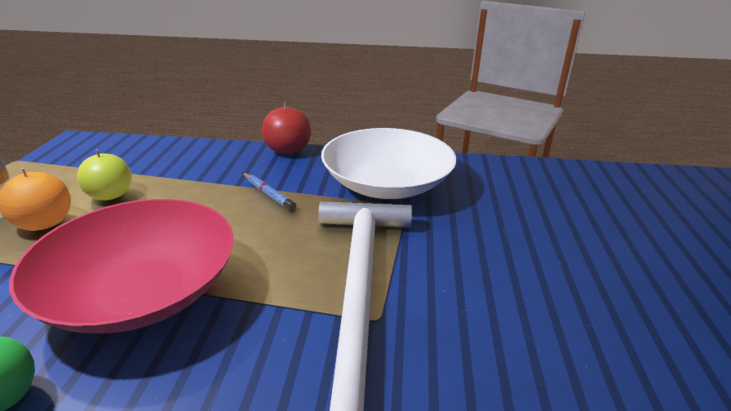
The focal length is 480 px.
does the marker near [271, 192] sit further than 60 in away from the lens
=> No.
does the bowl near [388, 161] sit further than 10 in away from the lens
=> Yes.
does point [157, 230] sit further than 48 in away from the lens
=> No.
